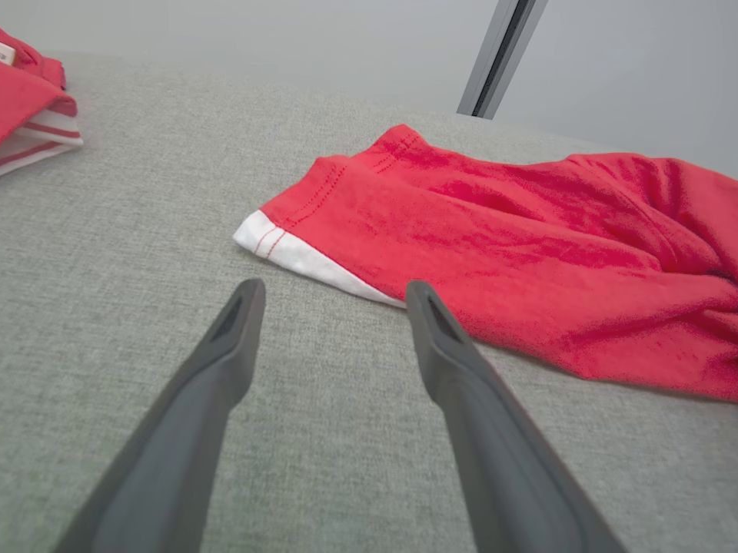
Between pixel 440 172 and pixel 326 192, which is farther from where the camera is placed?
pixel 440 172

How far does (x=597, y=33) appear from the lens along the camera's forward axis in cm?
58.0

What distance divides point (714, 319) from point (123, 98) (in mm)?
359

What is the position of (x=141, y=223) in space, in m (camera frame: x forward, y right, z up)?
(0.165, -0.104, 0.024)

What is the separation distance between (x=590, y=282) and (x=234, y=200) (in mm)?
171

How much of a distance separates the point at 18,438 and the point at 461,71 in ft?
2.25

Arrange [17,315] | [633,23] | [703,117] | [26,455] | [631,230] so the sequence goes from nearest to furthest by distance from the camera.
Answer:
[26,455] → [17,315] → [631,230] → [633,23] → [703,117]

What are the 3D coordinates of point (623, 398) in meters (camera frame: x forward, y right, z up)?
(0.155, 0.102, -0.049)

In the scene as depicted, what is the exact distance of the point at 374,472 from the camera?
0.389 ft

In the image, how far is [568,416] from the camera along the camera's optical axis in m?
0.14

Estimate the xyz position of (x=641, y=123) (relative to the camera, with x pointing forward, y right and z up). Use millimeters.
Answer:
(680, 489, 276)

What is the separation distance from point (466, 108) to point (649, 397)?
1.980 feet

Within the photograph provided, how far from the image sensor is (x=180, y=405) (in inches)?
2.66

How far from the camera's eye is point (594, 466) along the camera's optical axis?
5.30 inches

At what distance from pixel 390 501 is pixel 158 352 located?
9.1cm

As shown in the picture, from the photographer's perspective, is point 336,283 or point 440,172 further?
point 440,172

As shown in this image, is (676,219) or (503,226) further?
(676,219)

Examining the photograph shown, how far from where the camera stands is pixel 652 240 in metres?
0.19

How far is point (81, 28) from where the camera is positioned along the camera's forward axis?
0.54 metres

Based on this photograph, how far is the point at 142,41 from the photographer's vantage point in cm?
55.9

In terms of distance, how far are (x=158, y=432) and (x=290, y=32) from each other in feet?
2.12

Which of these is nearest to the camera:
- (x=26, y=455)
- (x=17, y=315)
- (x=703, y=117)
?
(x=26, y=455)

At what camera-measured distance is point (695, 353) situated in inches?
6.37
